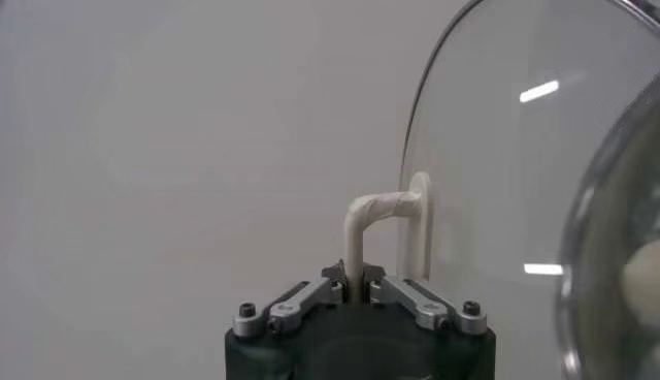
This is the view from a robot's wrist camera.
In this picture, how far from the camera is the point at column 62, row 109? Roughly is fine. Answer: 62 cm
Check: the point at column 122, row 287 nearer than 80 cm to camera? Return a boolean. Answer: True
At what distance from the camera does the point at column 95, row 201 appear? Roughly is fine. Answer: 59 cm
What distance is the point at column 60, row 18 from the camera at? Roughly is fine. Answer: 65 cm
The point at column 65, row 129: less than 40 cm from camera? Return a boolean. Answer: False
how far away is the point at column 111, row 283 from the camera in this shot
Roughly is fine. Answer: 56 cm
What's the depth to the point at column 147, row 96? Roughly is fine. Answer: 62 cm
